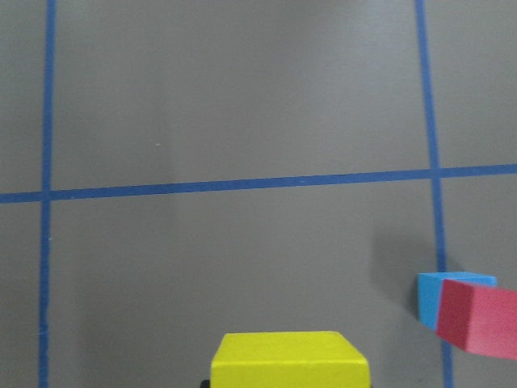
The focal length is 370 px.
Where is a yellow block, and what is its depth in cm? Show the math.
Location: (288, 359)
Endpoints: (212, 359), (366, 359)
Apparent span = 366 − 212 = 154 px
Actual span ≈ 5.5 cm
Distance from the camera = focal length × actual span / apparent span = 370 × 5.5 / 154 = 13.2 cm
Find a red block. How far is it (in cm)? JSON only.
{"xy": [481, 327], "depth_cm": 27.5}
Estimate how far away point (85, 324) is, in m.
0.375
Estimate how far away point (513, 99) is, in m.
0.390
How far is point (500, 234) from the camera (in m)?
0.380
